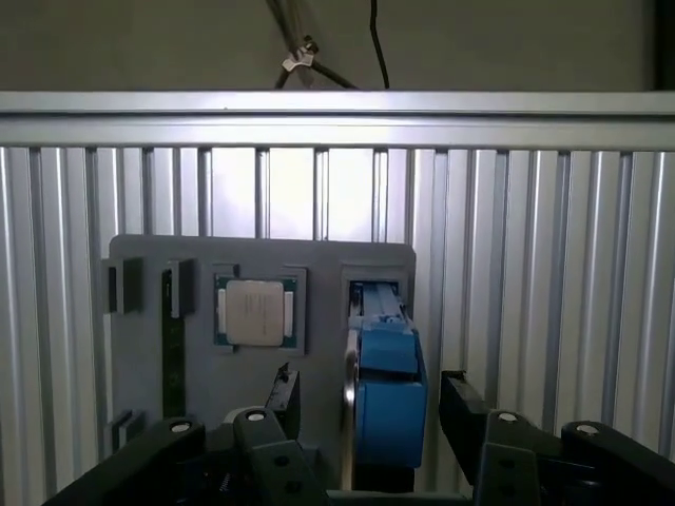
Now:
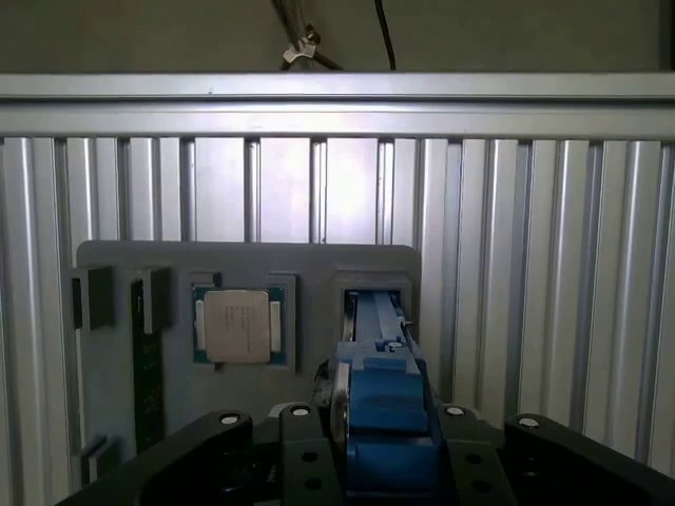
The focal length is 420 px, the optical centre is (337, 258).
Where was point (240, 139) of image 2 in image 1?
[252, 149]
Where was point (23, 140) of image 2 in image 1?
[57, 150]
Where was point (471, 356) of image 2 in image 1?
[456, 340]
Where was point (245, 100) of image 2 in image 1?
[256, 114]
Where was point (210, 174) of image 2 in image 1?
[225, 179]
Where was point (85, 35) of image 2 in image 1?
[89, 38]
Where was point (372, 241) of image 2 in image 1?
[369, 239]
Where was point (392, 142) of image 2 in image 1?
[386, 152]
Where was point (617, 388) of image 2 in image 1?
[583, 368]
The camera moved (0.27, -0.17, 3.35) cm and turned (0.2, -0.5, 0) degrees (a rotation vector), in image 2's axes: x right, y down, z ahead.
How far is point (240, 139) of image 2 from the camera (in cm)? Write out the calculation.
In image 1: (252, 149)
Lens distortion: small
Corrected for the turn = (252, 149) rotated by (-0.2, 0.5, 0) degrees = (256, 151)
Shift in x = 256 − 240 = 16 px
Pixels from centre = 256 − 337 = -81 px
Depth = (focal length × move right − pixels from centre × move ahead) ÷ shift = (420 × 0.27 − (-81) × 3.35) ÷ 16 = (113.4 − (-271.35)) ÷ 16 = 384.75 ÷ 16 = 24.0 cm
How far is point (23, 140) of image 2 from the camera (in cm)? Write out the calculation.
In image 1: (57, 150)
Lens distortion: small
Corrected for the turn = (57, 150) rotated by (-0.2, 0.5, 0) degrees = (63, 152)
Shift in x = 63 − 23 = 40 px
Pixels from centre = 63 − 337 = -274 px
Depth = (focal length × move right − pixels from centre × move ahead) ÷ shift = (420 × 0.27 − (-274) × 3.35) ÷ 40 = (113.4 − (-917.9)) ÷ 40 = 1031.3 ÷ 40 = 25.8 cm
